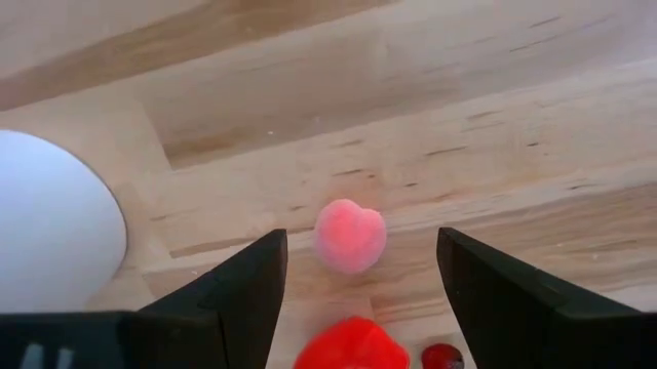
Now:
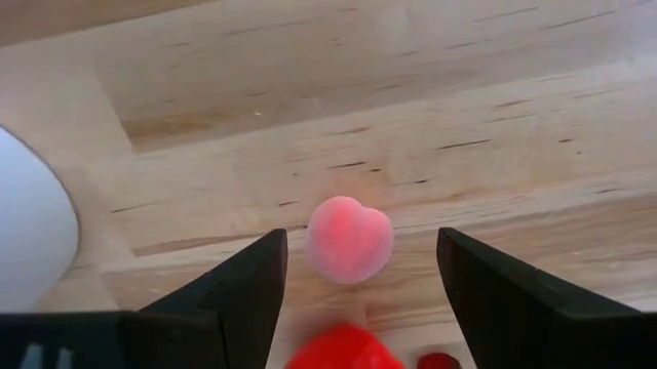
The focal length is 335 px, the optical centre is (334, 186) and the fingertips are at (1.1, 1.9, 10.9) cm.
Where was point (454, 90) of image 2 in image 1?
[433, 106]
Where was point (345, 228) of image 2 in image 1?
[346, 227]
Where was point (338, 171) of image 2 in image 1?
[339, 178]
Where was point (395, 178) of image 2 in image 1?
[388, 183]
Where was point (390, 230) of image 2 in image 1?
[384, 228]
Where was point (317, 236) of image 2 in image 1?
[323, 235]
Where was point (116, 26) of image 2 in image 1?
[158, 71]
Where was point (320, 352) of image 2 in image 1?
[331, 342]
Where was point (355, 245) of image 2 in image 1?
[355, 242]
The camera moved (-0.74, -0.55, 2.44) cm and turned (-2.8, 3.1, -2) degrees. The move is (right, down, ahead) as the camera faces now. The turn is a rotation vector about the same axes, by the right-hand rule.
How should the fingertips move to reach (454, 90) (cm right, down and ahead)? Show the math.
In image 1: (433, 106)
Lens distortion: small
Without the rotation = (433, 106) rotated by (2.8, -3.1, 2) degrees = (418, 93)
Disparity in x = 418 - 454 = -36 px
Pixels from centre = 418 - 334 = 84 px
Depth = (focal length * move right - pixels from centre * move ahead) / disparity = (335 * (-0.74) - 84 * 2.44) / (-36) = (-247.9 - 204.96) / (-36) = -452.86 / (-36) = 12.6 cm
Right of the camera = (x - centre x) * depth / focal length = (454 - 334) * 12.6 / 335 = 4.5 cm
Down from the camera = (y - centre y) * depth / focal length = (90 - 186) * 12.6 / 335 = -3.6 cm
From the fingertips = (right, down, depth) - fingertips = (4.5, -3.6, 12.6) - (1.1, 1.9, 10.9) = (3.4, -5.5, 1.7) cm
Would closing now pinch that exact spot? no
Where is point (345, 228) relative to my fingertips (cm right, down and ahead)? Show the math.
In image 1: (346, 227)
Lens distortion: small
Without the rotation = (346, 227) rotated by (2.8, -3.1, 2) degrees = (327, 211)
Disparity in x = 327 - 345 = -18 px
Pixels from centre = 327 - 334 = -7 px
Depth = (focal length * move right - pixels from centre * move ahead) / disparity = (335 * (-0.74) - (-7) * 2.44) / (-18) = (-247.9 - (-17.08)) / (-18) = -230.82 / (-18) = 12.8 cm
Right of the camera = (x - centre x) * depth / focal length = (345 - 334) * 12.8 / 335 = 0.4 cm
Down from the camera = (y - centre y) * depth / focal length = (228 - 186) * 12.8 / 335 = 1.6 cm
From the fingertips = (right, down, depth) - fingertips = (0.4, 1.6, 12.8) - (1.1, 1.9, 10.9) = (-0.7, -0.3, 1.9) cm
Would closing now pinch that exact spot? no
